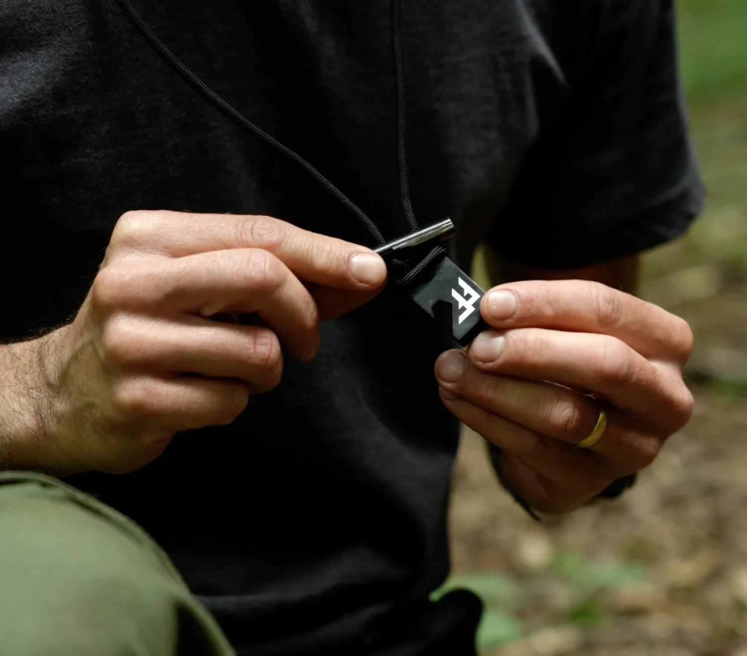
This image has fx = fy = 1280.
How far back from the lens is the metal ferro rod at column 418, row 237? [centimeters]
Its depth is about 45.5 cm.
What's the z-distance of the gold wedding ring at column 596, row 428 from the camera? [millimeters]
About 478 mm.
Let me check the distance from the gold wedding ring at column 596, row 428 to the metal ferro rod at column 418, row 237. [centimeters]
Looks like 9.9 cm.
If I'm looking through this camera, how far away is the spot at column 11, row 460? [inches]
It's 18.2 in away.
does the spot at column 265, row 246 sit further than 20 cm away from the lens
Yep
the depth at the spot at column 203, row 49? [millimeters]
495 mm, roughly.
